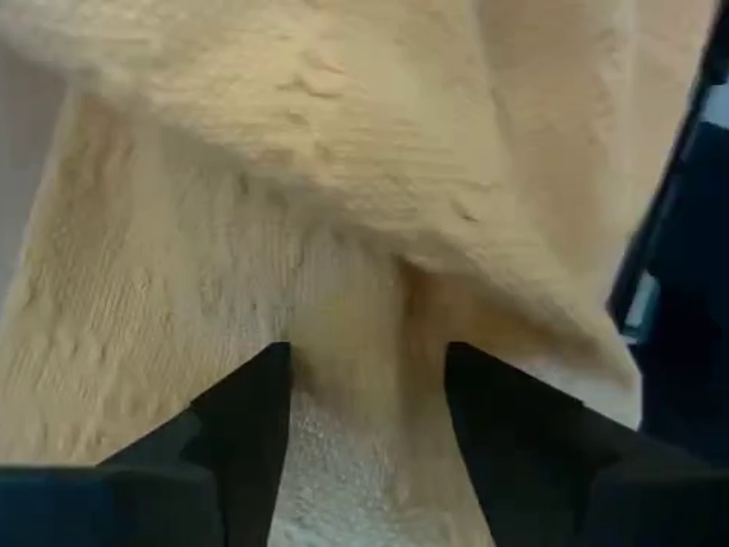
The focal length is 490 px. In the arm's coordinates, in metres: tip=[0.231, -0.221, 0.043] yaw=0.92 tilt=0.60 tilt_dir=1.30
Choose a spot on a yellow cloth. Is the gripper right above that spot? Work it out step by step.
Yellow cloth: pixel (351, 328)
Spot straight below the gripper: (370, 364)
Error right in the picture ≈ -0.004 m
Error up in the picture ≈ 0.009 m
Picture right, in the arm's axes = (cos(yaw), sin(yaw)) = (cos(0.92), sin(0.92)) = (0.606, 0.796)
Picture up, in the arm's axes = (-sin(yaw), cos(yaw)) = (-0.796, 0.606)
Move = error right × picture right + error up × picture up = -0.004 × (0.606, 0.796) + 0.009 × (-0.796, 0.606) = (-0.010, 0.002) m
New position = tip + move = (0.231, -0.221) + (-0.010, 0.002) = (0.221, -0.219) m
Length of the move = √((-0.010)² + 0.002²) = 0.010 m
Lined up (within 0.02 m)? 0.010 < 0.02, so yes
